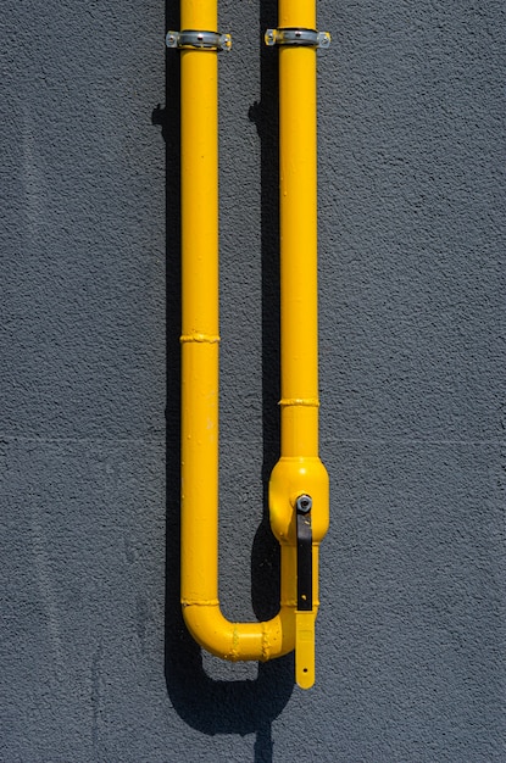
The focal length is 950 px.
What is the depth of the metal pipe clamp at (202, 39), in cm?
236.5
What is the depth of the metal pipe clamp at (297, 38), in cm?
237.5
